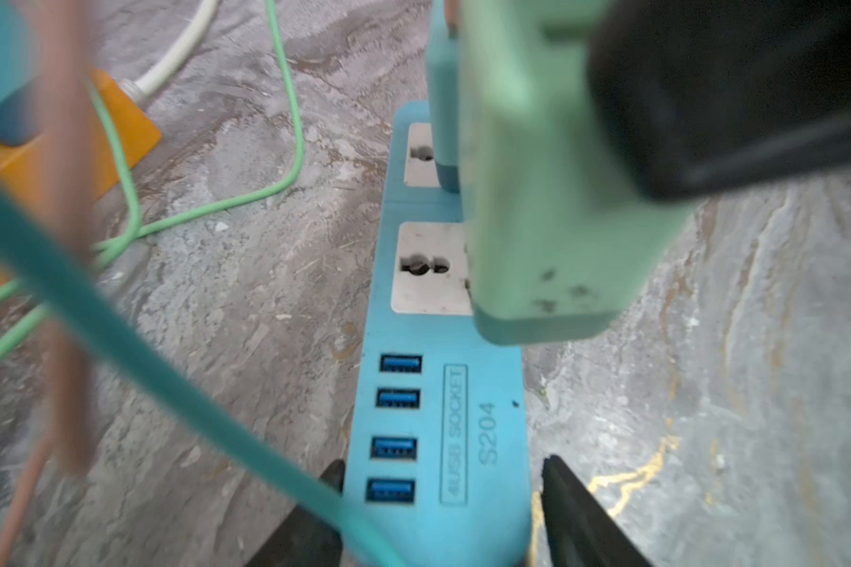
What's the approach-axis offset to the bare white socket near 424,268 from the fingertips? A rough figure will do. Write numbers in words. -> Four centimetres
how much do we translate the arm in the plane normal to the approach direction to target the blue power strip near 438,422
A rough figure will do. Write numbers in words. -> Left by zero centimetres, then up by two centimetres
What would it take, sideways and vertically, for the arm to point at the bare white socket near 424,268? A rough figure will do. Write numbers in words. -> Left by one centimetre, then up by five centimetres
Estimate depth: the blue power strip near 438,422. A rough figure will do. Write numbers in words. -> Nine centimetres
